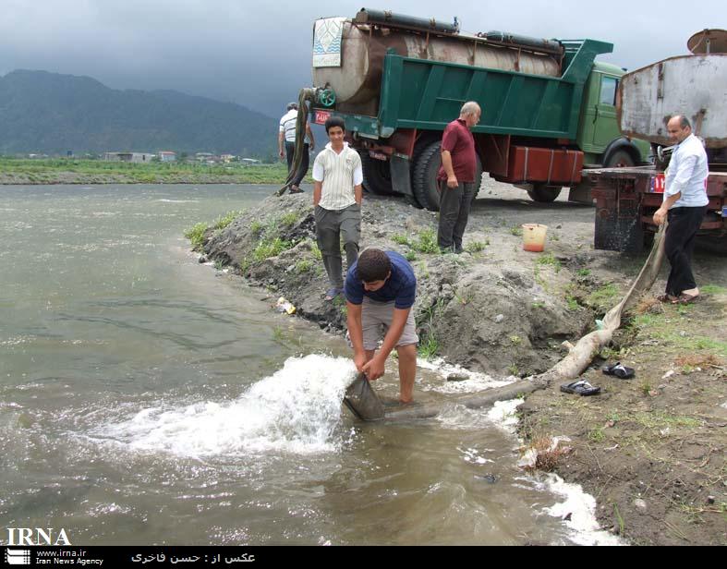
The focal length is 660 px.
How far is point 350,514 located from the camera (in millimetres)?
3656

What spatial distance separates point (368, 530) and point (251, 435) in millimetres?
1358

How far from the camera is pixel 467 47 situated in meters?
11.2

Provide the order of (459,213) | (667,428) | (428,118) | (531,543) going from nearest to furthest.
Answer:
(531,543), (667,428), (459,213), (428,118)

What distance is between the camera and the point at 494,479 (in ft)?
13.3

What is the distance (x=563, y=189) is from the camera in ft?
62.1

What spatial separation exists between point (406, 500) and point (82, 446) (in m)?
2.17

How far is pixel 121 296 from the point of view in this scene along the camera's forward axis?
8477 millimetres

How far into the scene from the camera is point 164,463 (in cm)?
414

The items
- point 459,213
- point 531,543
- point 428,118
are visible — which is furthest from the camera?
point 428,118

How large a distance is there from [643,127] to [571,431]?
5789 millimetres

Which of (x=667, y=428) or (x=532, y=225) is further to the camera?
(x=532, y=225)

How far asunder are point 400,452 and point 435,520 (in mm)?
871

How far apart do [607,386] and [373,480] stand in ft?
7.18

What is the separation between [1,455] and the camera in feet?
13.7

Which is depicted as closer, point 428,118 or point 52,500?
point 52,500

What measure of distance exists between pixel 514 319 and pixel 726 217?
118 inches

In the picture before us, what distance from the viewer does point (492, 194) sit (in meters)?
16.8

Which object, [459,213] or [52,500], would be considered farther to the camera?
[459,213]

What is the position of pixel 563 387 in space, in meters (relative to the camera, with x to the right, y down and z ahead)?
(1.58, 0.81, 5.18)

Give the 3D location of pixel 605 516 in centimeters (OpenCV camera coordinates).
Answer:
(133, 128, 362)

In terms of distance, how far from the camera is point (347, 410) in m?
5.04

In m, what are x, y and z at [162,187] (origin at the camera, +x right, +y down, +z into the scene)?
(-9.66, -4.67, 31.52)
